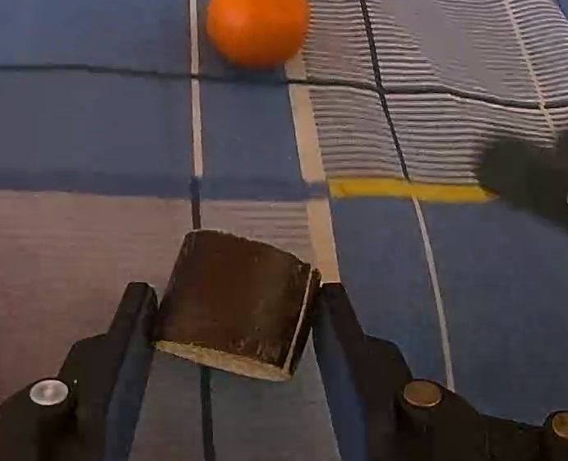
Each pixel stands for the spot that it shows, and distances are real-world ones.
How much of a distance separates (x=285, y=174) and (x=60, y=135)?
0.079 m

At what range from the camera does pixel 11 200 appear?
0.143 meters

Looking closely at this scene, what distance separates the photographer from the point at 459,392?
15.9cm

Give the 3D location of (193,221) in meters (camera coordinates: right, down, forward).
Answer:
(-0.029, -0.003, 0.159)

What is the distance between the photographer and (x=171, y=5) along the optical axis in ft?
0.624

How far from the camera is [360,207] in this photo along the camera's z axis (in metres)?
0.177

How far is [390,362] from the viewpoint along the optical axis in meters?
0.089

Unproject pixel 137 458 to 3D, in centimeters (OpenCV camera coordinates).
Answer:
(-3.8, 6.4, 12.5)

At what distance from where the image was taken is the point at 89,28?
17.5cm

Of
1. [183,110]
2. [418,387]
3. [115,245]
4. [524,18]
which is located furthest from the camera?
[524,18]

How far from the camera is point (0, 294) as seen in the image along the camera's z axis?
13.1 cm

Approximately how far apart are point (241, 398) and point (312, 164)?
0.279 ft

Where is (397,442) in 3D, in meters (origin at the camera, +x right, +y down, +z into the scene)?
(0.018, 0.033, 0.072)

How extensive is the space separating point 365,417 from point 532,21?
0.806ft

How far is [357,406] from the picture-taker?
0.079m

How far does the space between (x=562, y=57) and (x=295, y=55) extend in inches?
5.94

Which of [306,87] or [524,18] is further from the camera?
[524,18]

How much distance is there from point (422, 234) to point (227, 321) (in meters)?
0.102

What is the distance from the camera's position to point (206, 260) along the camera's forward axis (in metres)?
0.105

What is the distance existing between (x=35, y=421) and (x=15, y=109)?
126 millimetres

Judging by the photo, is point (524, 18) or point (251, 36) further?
point (524, 18)

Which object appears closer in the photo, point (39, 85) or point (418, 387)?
point (418, 387)

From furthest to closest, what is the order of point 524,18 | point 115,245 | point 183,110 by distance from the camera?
point 524,18 > point 183,110 > point 115,245
